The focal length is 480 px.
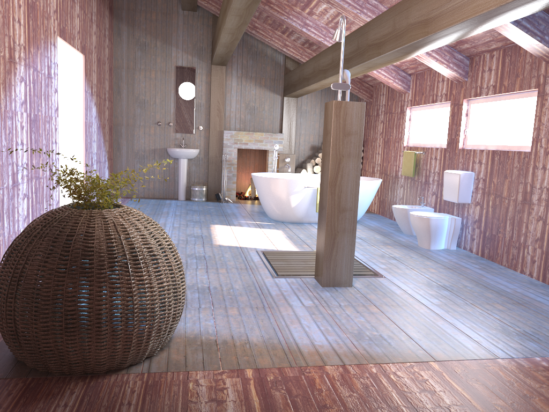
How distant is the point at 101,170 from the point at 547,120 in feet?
20.2

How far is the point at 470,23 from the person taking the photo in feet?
10.3

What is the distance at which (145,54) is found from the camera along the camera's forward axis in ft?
27.8

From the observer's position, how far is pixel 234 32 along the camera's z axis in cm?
593

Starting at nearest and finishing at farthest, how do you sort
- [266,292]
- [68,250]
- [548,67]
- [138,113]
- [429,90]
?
[68,250] → [266,292] → [548,67] → [429,90] → [138,113]

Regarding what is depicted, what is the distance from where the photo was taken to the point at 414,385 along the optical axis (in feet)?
7.62

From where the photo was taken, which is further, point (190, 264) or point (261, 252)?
point (261, 252)

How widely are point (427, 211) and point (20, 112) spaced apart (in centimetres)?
478

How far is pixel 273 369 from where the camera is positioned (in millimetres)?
2414

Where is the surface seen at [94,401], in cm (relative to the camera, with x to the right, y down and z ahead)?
(-78, 84, 205)

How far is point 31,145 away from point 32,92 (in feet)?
1.56

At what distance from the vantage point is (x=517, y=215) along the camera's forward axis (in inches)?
183

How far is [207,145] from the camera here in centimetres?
888

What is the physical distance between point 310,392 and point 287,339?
0.60m

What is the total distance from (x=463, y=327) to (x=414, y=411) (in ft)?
3.92

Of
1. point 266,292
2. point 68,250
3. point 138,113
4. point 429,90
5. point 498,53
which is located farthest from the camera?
point 138,113

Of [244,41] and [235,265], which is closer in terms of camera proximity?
[235,265]

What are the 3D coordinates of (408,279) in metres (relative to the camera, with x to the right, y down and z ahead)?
(1.18, 0.65, 4.19)

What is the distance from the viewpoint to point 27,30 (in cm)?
413

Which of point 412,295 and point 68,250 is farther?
point 412,295

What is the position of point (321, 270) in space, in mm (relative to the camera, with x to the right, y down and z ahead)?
(384, 519, 3848)

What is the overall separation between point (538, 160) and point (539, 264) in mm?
955

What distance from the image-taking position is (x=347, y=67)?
536 cm
